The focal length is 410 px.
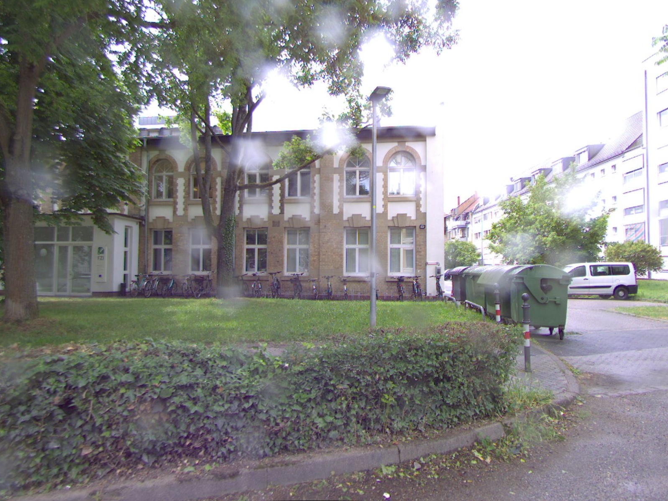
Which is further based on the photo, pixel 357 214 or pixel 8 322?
pixel 357 214

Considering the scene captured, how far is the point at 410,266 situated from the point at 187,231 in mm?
11247

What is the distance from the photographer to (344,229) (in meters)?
20.0

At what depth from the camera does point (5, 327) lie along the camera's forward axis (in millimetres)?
6990

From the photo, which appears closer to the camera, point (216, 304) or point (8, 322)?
point (8, 322)

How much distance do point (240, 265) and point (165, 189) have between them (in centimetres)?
573

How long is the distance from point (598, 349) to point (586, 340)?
61 centimetres

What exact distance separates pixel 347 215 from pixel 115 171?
10.0 m

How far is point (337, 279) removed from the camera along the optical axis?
64.4ft

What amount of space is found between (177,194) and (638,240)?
3611cm

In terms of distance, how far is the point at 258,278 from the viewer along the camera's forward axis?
65.0 ft

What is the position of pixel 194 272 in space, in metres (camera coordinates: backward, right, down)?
(-20.20, -6.95, 1.04)

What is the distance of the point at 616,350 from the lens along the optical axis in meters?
7.40

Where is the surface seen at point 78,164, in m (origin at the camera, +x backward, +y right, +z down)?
(-12.89, -8.21, -2.64)

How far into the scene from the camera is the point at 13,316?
7360mm

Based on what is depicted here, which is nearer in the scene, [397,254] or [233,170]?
[233,170]

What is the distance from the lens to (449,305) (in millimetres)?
12575

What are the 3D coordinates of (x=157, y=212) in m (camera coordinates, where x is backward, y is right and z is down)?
(-20.73, -9.08, -1.87)

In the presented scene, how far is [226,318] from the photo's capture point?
8.99 metres

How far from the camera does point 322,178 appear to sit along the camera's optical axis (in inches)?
779

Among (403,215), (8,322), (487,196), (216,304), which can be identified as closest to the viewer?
(8,322)

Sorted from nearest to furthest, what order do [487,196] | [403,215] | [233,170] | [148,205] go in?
[233,170], [403,215], [148,205], [487,196]

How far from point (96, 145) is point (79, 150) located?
589 millimetres
